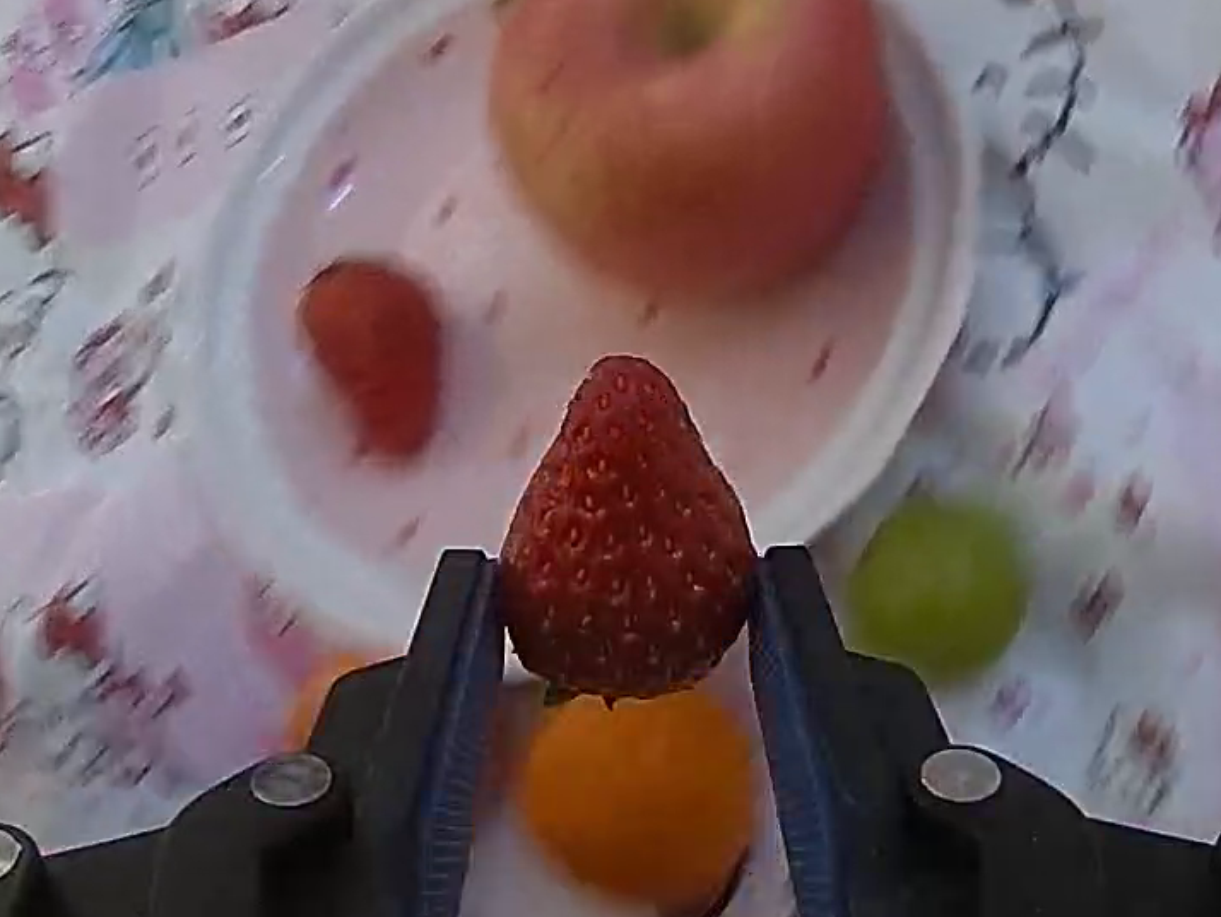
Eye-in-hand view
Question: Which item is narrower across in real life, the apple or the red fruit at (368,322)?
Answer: the red fruit

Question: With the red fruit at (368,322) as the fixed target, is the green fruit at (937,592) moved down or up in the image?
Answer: up

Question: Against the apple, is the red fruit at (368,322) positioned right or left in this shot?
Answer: left

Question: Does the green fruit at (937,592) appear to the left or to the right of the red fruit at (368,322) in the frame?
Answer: right

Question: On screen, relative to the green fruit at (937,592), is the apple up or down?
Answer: up

